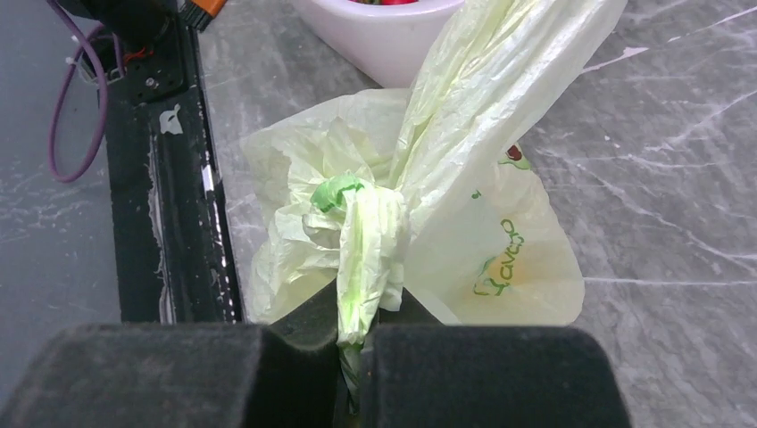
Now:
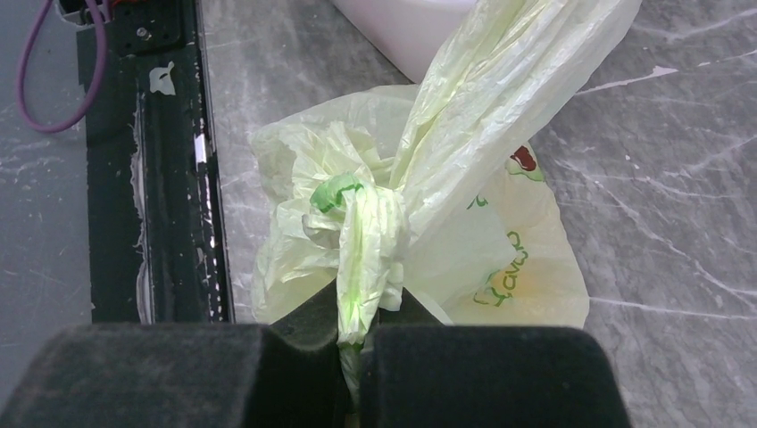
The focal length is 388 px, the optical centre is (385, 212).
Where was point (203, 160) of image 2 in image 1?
[211, 188]
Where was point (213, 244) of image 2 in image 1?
[225, 264]
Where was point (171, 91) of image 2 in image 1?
[179, 130]
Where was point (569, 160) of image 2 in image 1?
[549, 147]
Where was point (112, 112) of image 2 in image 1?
[129, 155]
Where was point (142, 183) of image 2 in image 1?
[159, 215]
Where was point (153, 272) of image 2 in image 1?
[174, 294]
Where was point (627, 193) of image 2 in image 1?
[610, 173]
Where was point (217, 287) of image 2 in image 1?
[230, 303]
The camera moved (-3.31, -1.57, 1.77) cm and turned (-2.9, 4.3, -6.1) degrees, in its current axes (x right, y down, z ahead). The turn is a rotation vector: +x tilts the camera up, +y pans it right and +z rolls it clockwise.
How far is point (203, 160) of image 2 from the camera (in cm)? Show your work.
Same point in image 1: (211, 188)
Lens distortion: small
With the camera's turn undone = (211, 188) rotated by (2.9, -4.3, 6.1) degrees = (178, 146)
Shift in x = 178 − 203 = -25 px
Pixels from centre = 178 − 385 = -207 px
Depth = (focal length × move right − pixels from centre × move ahead) / shift = (388 × (-3.31) − (-207) × 1.77) / (-25) = (-1284.28 − (-366.39)) / (-25) = -917.89 / (-25) = 36.7 cm
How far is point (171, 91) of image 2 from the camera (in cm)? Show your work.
Same point in image 1: (179, 130)
Lens distortion: small
With the camera's turn undone = (179, 130) rotated by (2.9, -4.3, 6.1) degrees = (149, 81)
Shift in x = 149 − 171 = -22 px
Pixels from centre = 149 − 385 = -236 px
Depth = (focal length × move right − pixels from centre × move ahead) / shift = (388 × (-3.31) − (-236) × 1.77) / (-22) = (-1284.28 − (-417.72)) / (-22) = -866.56 / (-22) = 39.4 cm
